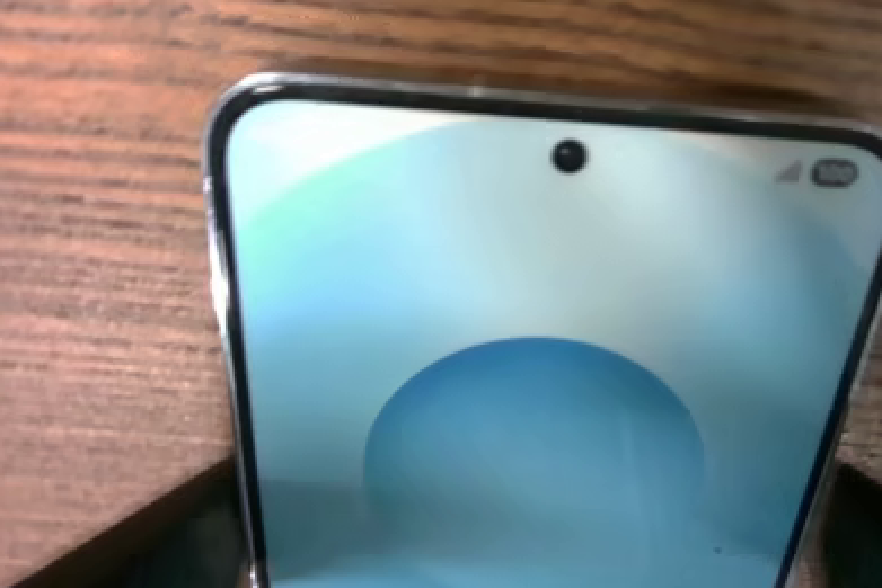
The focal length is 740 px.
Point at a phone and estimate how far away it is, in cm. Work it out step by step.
Location: (553, 282)
Endpoints: (228, 359), (862, 359)
Apparent size = 862 - 228 = 634 px
True size ~ 7.2 cm
Depth = focal length * true size / apparent size = 740 * 7.2 / 634 = 8.4 cm
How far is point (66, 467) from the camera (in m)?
0.096
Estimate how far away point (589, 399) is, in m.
0.084
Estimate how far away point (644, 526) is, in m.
0.092
